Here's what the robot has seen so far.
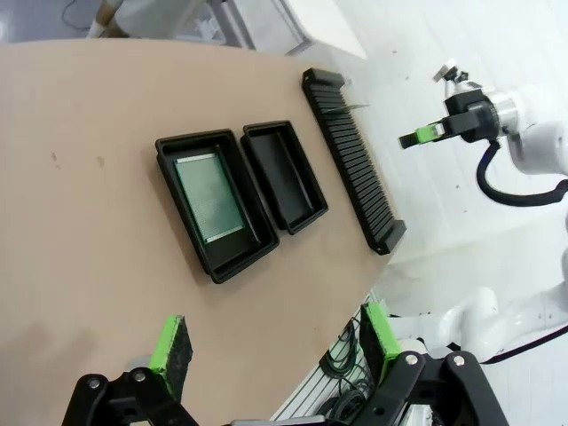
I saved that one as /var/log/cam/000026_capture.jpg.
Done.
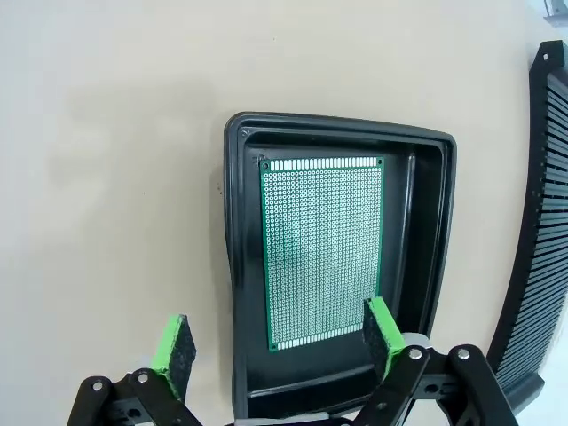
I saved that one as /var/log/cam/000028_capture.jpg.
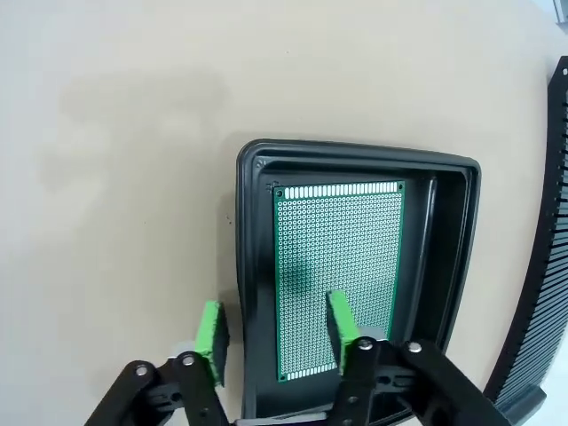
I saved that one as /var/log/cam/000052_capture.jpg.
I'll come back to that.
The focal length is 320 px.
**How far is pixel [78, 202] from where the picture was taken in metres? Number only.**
0.124

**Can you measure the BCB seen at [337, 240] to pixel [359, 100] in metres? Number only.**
0.076

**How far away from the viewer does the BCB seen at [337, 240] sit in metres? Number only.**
0.170

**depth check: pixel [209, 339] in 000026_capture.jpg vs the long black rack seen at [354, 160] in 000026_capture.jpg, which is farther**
long black rack seen at [354, 160] in 000026_capture.jpg

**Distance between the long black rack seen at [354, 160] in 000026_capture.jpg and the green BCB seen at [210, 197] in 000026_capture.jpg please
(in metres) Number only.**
0.461

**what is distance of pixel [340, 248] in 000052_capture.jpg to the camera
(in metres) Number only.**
0.172

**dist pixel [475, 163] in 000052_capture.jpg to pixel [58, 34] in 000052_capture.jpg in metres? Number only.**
0.224

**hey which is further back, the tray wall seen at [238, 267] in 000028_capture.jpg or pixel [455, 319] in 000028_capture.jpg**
pixel [455, 319] in 000028_capture.jpg

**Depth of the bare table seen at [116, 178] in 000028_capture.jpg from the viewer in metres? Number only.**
0.145

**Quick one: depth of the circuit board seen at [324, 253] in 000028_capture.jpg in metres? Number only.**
0.191

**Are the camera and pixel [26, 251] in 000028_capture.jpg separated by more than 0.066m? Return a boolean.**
True

